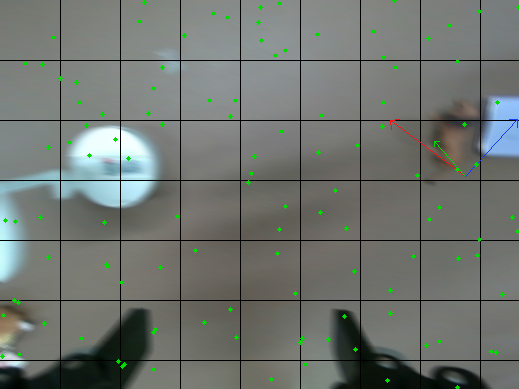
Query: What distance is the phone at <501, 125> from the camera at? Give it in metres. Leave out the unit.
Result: 0.467
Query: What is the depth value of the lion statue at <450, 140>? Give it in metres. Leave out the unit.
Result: 0.440
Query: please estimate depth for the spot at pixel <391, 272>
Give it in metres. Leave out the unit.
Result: 0.541
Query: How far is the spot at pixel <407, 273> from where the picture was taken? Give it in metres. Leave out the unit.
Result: 0.543
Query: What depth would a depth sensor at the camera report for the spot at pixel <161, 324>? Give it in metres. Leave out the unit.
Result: 0.561
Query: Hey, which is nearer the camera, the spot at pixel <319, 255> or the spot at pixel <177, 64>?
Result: spot at pixel <177, 64>
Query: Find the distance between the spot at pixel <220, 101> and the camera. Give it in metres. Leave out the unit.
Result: 0.461
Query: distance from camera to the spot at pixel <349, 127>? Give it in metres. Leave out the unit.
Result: 0.474
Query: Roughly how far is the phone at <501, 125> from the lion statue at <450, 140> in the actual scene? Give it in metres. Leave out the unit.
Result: 0.100
